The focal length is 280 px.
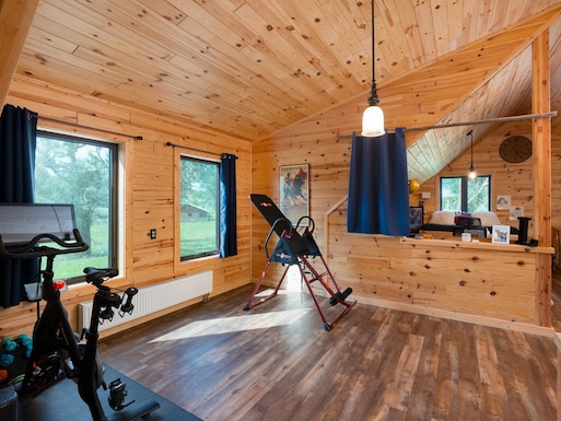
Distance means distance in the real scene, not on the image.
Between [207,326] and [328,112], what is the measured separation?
3.25 metres

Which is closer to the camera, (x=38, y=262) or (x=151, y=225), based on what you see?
(x=38, y=262)

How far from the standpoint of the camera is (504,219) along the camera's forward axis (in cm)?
616

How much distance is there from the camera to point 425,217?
6970 millimetres

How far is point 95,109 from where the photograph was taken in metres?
2.85

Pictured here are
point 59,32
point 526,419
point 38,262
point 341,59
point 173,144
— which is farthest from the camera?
point 173,144

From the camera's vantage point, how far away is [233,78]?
2945 mm

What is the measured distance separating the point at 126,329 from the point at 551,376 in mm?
3918

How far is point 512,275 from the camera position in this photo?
112 inches

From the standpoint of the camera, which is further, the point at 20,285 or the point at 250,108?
the point at 250,108

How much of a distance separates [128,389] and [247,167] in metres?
3.34

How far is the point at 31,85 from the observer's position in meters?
2.44

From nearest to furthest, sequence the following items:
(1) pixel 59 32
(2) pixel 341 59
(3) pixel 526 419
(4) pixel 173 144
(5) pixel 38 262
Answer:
(3) pixel 526 419
(1) pixel 59 32
(5) pixel 38 262
(2) pixel 341 59
(4) pixel 173 144

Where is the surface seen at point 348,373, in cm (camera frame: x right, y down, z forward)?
(56, 131, 222)

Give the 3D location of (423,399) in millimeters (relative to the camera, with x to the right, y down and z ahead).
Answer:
(1005, 1317, 1889)

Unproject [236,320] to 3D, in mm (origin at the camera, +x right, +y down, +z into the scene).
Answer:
(-496, 1281, 3277)

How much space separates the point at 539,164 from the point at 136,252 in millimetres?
4460

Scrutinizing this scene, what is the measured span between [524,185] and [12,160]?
27.9ft

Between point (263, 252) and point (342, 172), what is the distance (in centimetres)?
187

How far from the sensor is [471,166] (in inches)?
226

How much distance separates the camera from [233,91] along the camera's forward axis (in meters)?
3.18

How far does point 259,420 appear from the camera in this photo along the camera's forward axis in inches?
70.1
